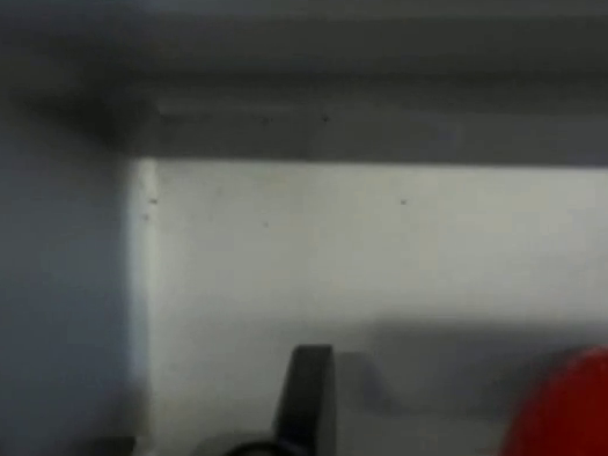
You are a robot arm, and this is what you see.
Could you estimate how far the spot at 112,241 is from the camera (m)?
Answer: approximately 0.181 meters
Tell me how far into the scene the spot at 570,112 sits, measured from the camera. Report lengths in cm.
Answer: approximately 15.5 centimeters
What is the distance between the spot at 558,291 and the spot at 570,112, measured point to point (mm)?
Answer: approximately 34 millimeters
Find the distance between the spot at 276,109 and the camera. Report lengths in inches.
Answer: approximately 6.8 inches
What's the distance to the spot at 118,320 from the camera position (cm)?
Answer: approximately 18.2 centimeters
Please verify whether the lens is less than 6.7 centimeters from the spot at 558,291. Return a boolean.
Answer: false
